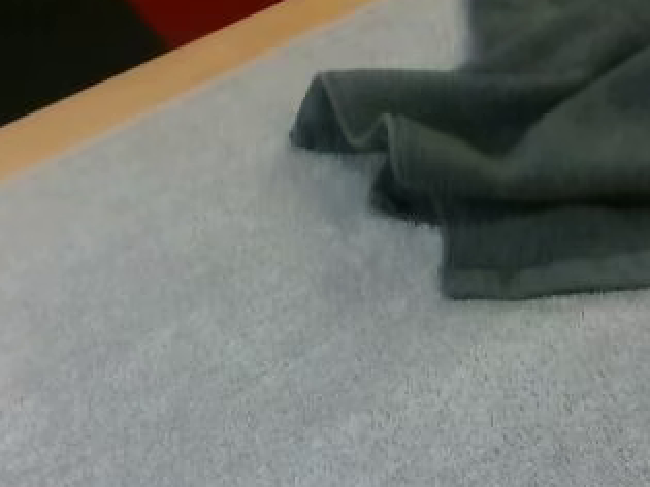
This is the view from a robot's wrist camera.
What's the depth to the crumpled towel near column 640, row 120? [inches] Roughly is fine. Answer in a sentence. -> From the lens, the crumpled towel near column 640, row 120 is about 23 inches away.
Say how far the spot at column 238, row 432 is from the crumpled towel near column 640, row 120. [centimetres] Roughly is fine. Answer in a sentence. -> As the crow flies, the spot at column 238, row 432 to the crumpled towel near column 640, row 120 is 24 centimetres.
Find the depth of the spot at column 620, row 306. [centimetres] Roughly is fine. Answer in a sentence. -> From the viewpoint of this photo, the spot at column 620, row 306 is 54 centimetres away.
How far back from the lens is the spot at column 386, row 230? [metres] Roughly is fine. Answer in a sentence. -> The spot at column 386, row 230 appears at a camera distance of 0.59 metres.
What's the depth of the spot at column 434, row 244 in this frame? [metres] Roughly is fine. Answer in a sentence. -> The range from the camera to the spot at column 434, row 244 is 0.58 metres.
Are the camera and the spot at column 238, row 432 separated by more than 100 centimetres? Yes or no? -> No.
